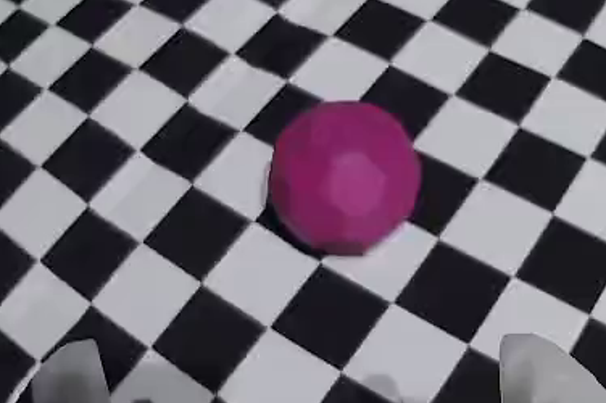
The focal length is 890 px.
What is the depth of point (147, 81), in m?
0.238
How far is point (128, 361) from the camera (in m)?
0.192
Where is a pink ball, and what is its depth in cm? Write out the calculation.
Location: (347, 163)
Opposite edges: (281, 216), (405, 133)
Apparent span = sqrt((405 - 281)^2 + (216 - 133)^2) = 149 px
Physical span: about 3.3 cm
Distance = focal length * physical span / apparent span = 890 * 3.3 / 149 = 19.7 cm
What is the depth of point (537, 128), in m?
0.230
